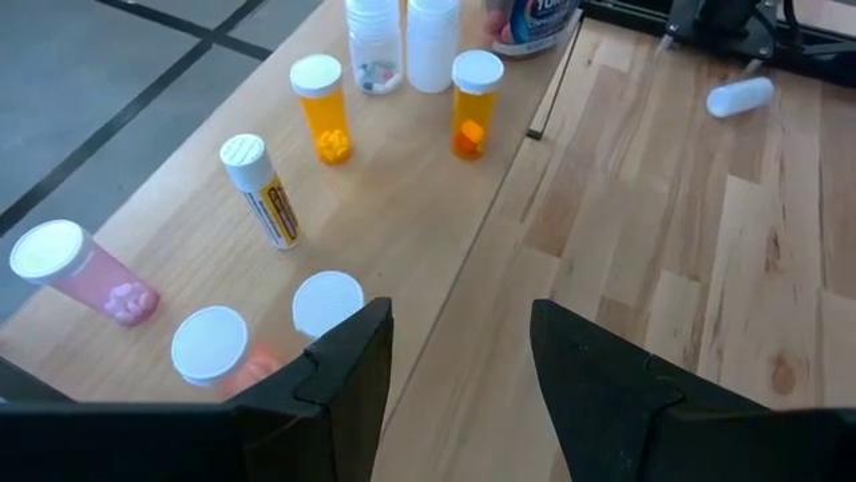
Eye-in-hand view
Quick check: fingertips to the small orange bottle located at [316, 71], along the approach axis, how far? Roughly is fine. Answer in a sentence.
The forward distance from the fingertips along the tool axis to the small orange bottle located at [316, 71] is 14 centimeters.
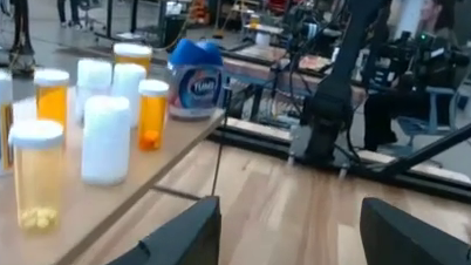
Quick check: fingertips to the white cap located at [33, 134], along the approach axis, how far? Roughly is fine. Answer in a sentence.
The forward distance from the fingertips along the tool axis to the white cap located at [33, 134] is 10 centimeters.
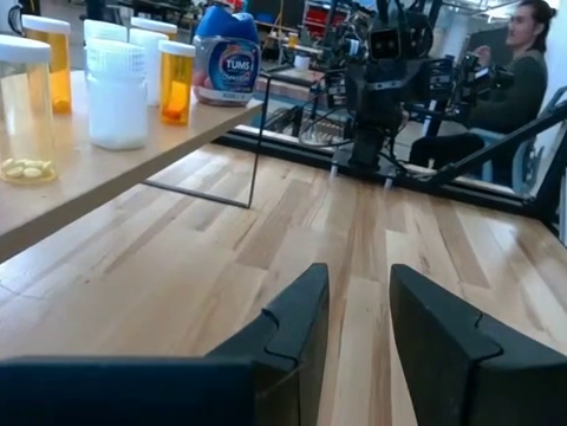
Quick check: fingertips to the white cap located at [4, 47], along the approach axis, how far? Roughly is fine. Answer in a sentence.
The forward distance from the fingertips along the tool axis to the white cap located at [4, 47] is 7 centimeters.
